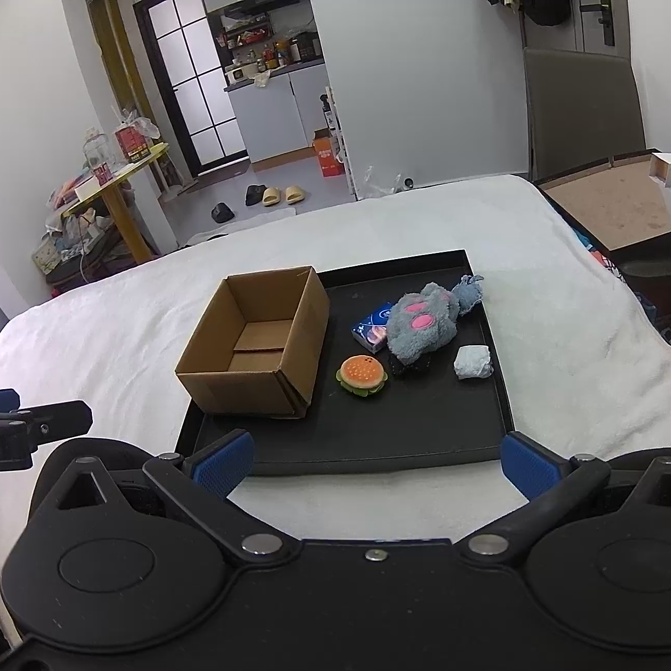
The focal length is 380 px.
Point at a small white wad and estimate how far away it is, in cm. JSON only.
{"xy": [473, 362], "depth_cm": 46.4}
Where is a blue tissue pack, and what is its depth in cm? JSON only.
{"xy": [370, 328], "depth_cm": 54.8}
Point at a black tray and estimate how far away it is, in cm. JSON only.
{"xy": [417, 428], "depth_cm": 44.6}
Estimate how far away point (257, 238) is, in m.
0.898
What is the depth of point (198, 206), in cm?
255.6
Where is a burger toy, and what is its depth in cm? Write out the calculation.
Pixel: (362, 375)
Edge pixels: (342, 363), (383, 388)
Apparent size = sqrt((383 - 342)^2 + (388 - 363)^2) = 48 px
Actual size: about 6.2 cm
Depth = focal length * actual size / apparent size = 380 * 6.2 / 48 = 49.1 cm
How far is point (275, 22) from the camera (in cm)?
226.6
